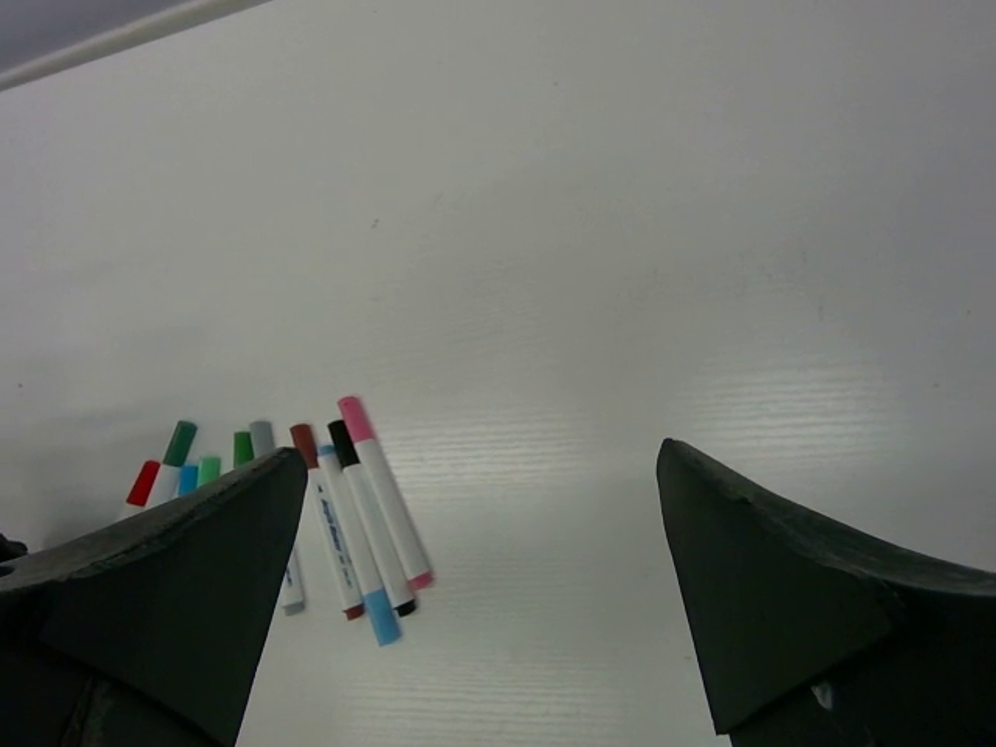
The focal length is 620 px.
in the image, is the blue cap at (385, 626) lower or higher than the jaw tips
lower
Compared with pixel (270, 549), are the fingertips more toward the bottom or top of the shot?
top
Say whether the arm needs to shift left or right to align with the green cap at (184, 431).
left
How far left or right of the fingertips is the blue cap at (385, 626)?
left 6.1 centimetres
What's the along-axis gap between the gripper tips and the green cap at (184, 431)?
approximately 15.8 centimetres
